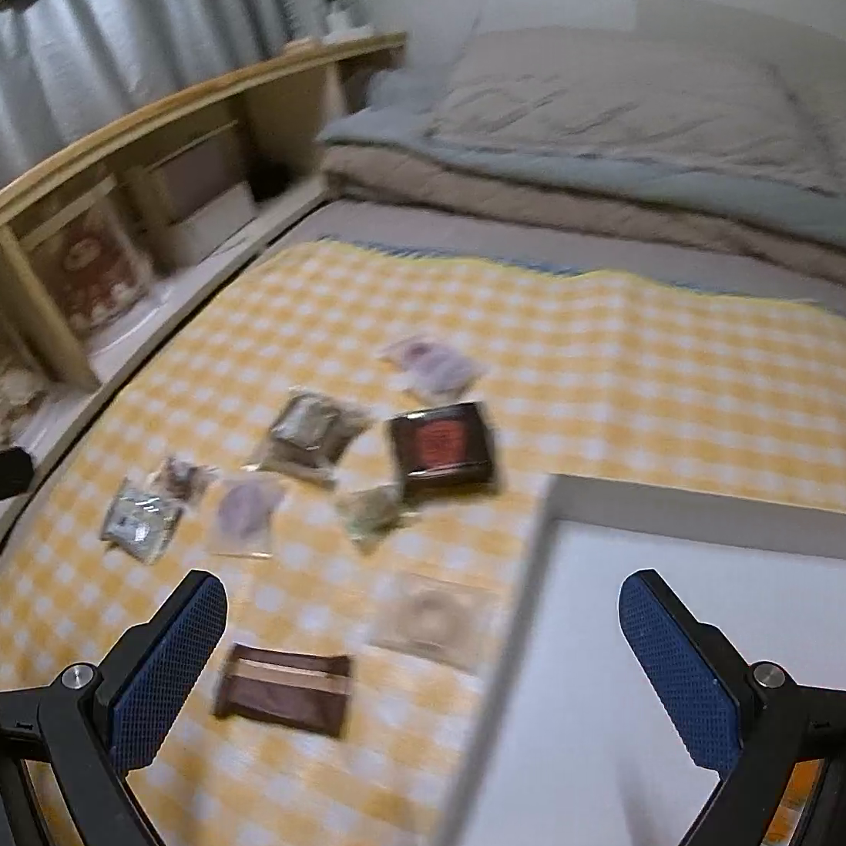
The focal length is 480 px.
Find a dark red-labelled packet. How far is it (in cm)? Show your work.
Position in the image: (443, 444)
Opposite edges: (394, 461), (493, 442)
Size in the image = √((493 − 394)² + (461 − 442)²) = 101 px
True size ≈ 7.6 cm
Depth = focal length × true size ÷ size in the image = 480 × 7.6 ÷ 101 = 36.1 cm
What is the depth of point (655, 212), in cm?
57.5
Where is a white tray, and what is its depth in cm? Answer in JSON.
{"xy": [723, 548], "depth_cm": 27.2}
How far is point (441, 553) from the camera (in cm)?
32.0
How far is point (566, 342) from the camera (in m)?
0.443
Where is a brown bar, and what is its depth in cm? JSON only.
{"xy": [285, 689], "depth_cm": 26.0}
